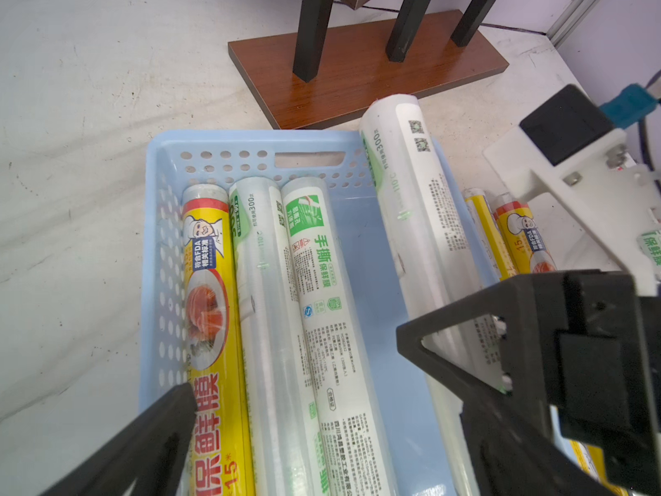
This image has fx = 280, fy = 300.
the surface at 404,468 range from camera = 23.3 cm.
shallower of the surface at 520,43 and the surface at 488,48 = The surface at 488,48.
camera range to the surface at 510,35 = 59.6 cm.
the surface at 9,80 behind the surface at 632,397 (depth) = 19.6 cm.
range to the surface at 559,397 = 10.6 cm.
